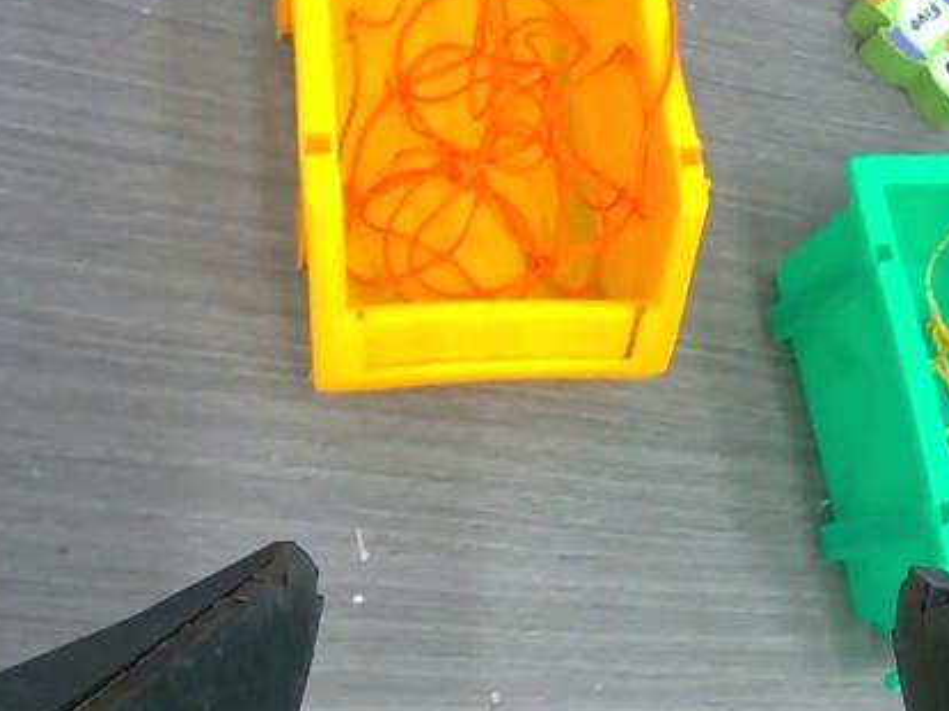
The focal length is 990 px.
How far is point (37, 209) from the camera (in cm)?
31.7
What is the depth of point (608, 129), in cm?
34.9
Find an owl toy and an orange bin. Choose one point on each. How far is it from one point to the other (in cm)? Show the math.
Owl toy: pixel (929, 49), depth ≈ 44.1 cm
Orange bin: pixel (443, 333), depth ≈ 31.2 cm
Offset across the image ≈ 24.1 cm
Depth offset = 44.1 − 31.2 = 12.9 cm
Straight-line distance = √(offset across the image² + depth offset²) = √(24.1² + 12.9²) = 27.3 cm
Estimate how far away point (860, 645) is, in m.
0.384
